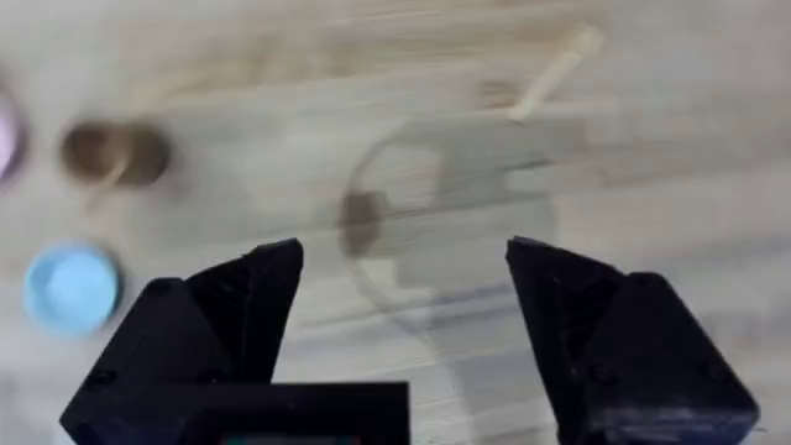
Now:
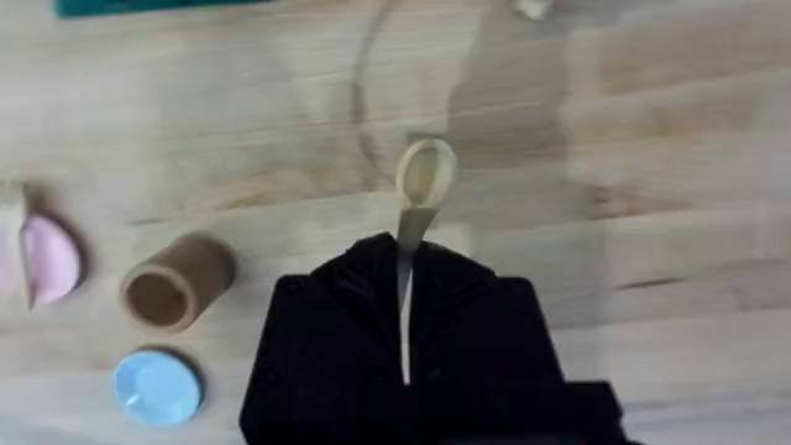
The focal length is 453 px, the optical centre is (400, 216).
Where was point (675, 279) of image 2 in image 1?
[555, 162]
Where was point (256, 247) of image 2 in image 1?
[195, 132]
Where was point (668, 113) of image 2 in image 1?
[534, 23]
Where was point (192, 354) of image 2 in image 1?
[116, 248]
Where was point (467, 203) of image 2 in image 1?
[384, 93]
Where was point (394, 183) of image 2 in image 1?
[324, 74]
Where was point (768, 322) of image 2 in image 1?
[631, 199]
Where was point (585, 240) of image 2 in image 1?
[481, 127]
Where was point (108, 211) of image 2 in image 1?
[54, 97]
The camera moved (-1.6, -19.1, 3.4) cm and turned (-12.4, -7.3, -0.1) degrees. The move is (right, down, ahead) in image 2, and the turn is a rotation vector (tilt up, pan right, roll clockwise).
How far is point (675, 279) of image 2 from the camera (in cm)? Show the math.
Match in image 1: (555, 162)
Lens distortion: small
Corrected for the turn = (555, 162) rotated by (12.4, 7.3, 0.1) degrees = (634, 52)
Parallax in y = 52 − 279 = -227 px
Pixels from centre = 52 − 216 = -164 px
Depth = (focal length × move down − pixels from centre × move ahead) / parallax = (453 × (-19.1) − (-164) × 3.4) / (-227) = (-8652.3 − (-557.6)) / (-227) = -8094.7 / (-227) = 35.7 cm
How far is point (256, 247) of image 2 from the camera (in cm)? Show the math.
Match in image 1: (195, 132)
Lens distortion: small
Corrected for the turn = (195, 132) rotated by (12.4, 7.3, 0.1) degrees = (251, 31)
Parallax in y = 31 − 247 = -216 px
Pixels from centre = 31 − 216 = -185 px
Depth = (focal length × move down − pixels from centre × move ahead) / parallax = (453 × (-19.1) − (-185) × 3.4) / (-216) = (-8652.3 − (-629)) / (-216) = -8023.3 / (-216) = 37.1 cm
